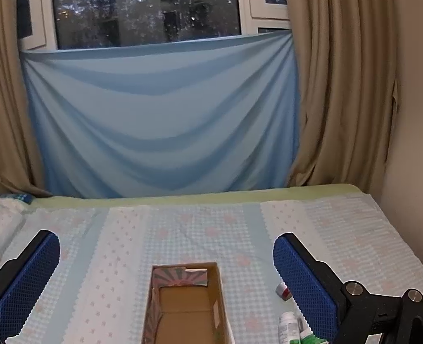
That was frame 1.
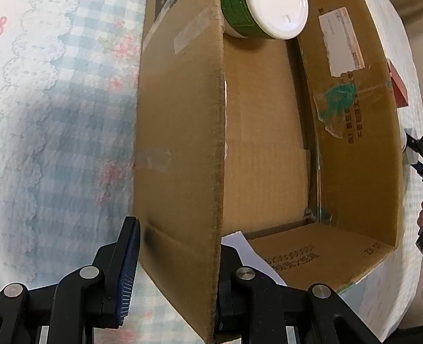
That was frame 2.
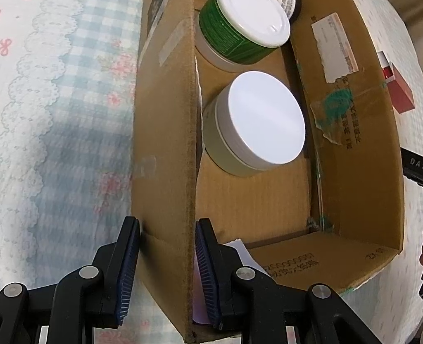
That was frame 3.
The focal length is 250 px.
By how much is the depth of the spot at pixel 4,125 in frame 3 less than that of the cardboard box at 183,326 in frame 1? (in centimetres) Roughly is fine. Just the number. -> 42
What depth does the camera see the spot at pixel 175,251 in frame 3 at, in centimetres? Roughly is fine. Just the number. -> 8
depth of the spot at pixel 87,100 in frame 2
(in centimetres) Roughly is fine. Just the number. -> 14
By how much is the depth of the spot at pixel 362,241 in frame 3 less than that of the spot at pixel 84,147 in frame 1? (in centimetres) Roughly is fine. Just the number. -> 87
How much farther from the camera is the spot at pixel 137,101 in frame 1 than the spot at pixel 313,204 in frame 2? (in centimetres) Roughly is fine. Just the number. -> 76
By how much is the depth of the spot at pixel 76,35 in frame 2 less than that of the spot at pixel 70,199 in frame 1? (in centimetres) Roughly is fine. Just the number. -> 95
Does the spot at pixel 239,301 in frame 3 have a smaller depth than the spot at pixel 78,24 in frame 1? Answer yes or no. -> yes
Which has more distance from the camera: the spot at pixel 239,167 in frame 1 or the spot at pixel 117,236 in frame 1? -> spot at pixel 239,167 in frame 1
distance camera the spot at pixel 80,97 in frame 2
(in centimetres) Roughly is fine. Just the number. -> 14
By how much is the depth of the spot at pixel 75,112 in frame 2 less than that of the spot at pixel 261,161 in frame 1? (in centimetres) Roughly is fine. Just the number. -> 100
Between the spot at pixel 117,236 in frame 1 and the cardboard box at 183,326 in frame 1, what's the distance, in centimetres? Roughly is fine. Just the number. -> 46
